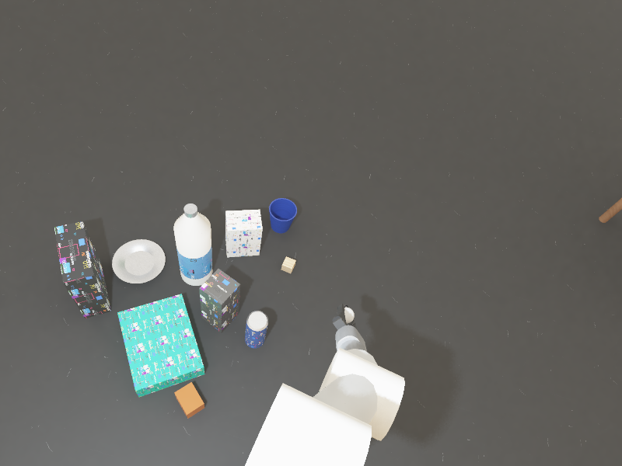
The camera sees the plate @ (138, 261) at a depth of 4.4 ft.
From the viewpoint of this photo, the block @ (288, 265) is 4.5 ft away.
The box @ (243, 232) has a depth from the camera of 4.3 ft.
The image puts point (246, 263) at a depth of 4.6 ft.
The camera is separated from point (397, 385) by 2.2 ft.
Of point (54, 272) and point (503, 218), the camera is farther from point (503, 218).
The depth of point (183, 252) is 3.9 ft.
